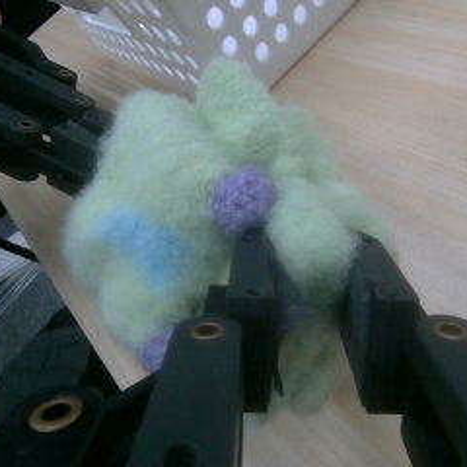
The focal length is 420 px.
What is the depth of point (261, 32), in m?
0.211
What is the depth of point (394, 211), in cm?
16.4
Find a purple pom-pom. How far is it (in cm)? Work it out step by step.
Position in the image: (242, 199)
Opposite edges: (213, 213), (272, 184)
Apparent span = sqrt((272 - 213)^2 + (213 - 184)^2) = 66 px
Physical span: about 1.4 cm
Distance = focal length * physical span / apparent span = 420 * 1.4 / 66 = 8.9 cm
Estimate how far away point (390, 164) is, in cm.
17.7
